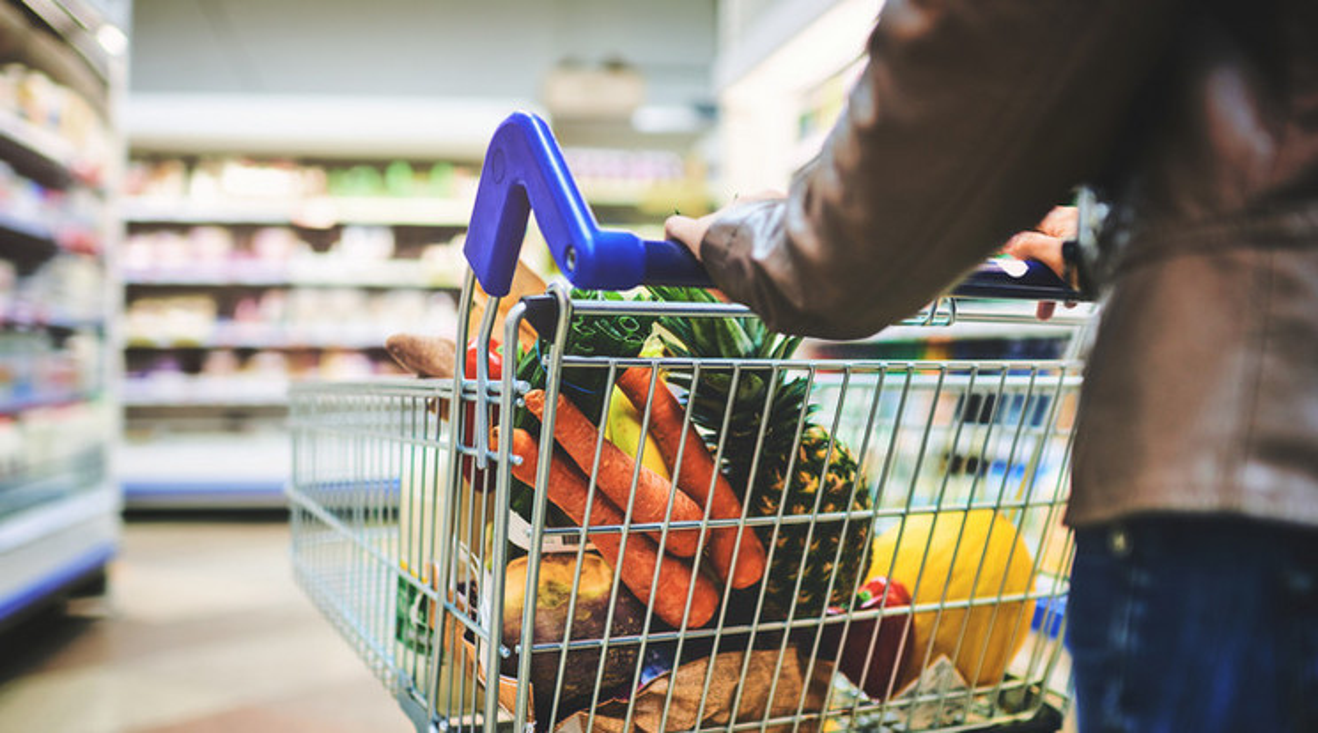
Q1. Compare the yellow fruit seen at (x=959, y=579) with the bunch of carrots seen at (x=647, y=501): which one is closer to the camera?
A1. The bunch of carrots

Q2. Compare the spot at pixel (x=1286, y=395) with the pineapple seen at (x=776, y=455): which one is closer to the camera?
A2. The spot at pixel (x=1286, y=395)

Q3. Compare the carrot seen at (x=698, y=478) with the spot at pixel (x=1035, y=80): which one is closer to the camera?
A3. The spot at pixel (x=1035, y=80)

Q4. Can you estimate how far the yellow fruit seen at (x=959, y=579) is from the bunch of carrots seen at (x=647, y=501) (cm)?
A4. 31.8cm

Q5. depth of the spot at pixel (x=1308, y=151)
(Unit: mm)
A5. 512mm

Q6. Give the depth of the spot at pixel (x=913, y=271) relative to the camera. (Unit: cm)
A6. 57.8cm

